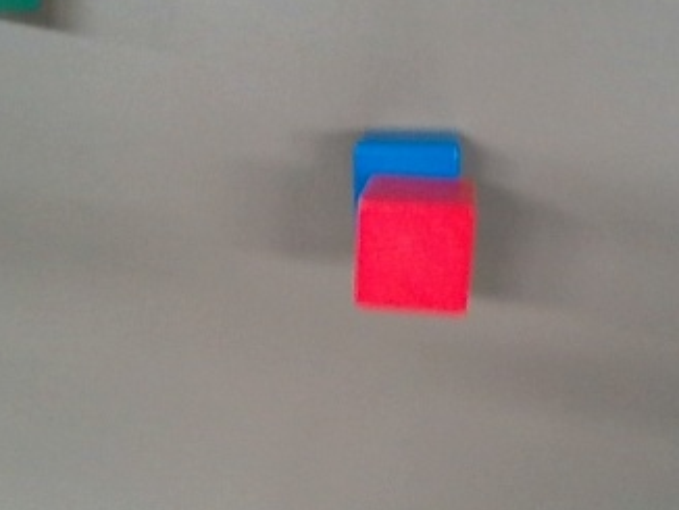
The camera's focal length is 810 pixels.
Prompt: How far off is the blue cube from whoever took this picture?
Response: 14.9in

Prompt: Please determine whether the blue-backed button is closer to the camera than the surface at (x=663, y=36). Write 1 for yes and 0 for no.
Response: No blue-backed button in this image

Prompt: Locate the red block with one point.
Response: (x=415, y=246)

